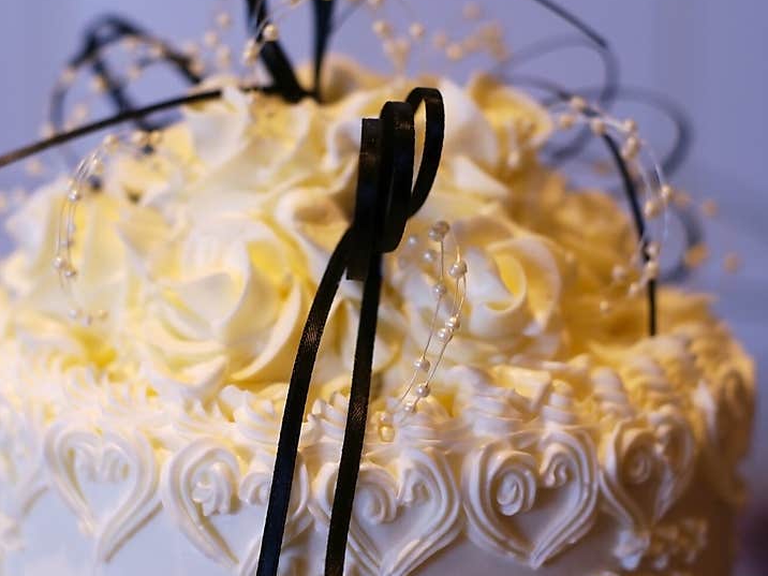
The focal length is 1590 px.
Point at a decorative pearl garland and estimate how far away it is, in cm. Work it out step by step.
Pixel: (643, 179)
Edges: (595, 104), (653, 280)
Apparent size = √((653 - 595)² + (280 - 104)²) = 185 px
Real size ≈ 4.9 cm
Distance = focal length × real size / apparent size = 1590 × 4.9 / 185 = 42.1 cm
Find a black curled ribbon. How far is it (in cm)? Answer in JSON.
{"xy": [358, 264], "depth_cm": 37.1}
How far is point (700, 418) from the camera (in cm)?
40.9
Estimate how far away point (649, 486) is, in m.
0.392
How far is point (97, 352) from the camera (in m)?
0.419
